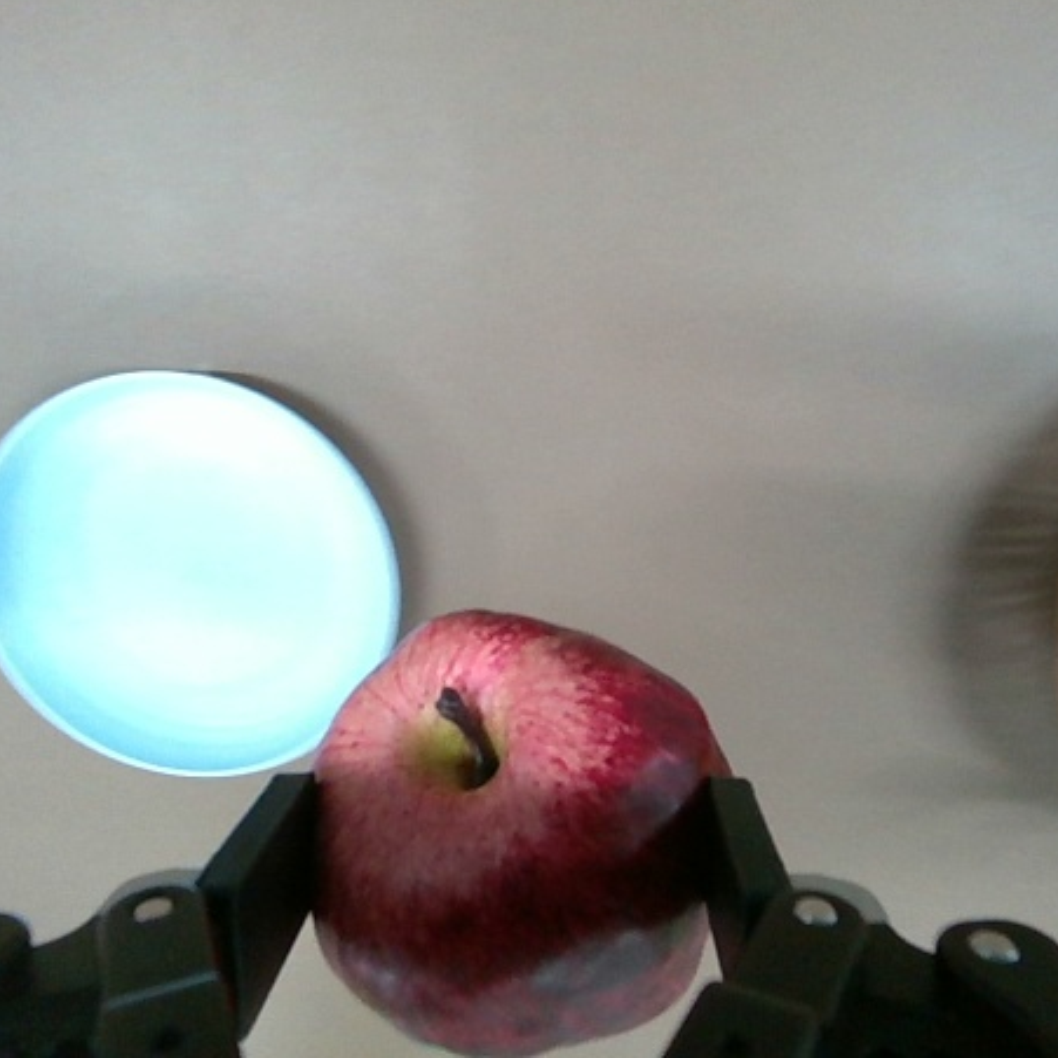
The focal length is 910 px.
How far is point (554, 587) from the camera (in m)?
0.447
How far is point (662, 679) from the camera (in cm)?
15.4
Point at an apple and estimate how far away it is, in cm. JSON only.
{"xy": [507, 904], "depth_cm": 12.5}
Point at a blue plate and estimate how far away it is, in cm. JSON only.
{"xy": [179, 559], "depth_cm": 44.0}
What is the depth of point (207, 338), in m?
0.417
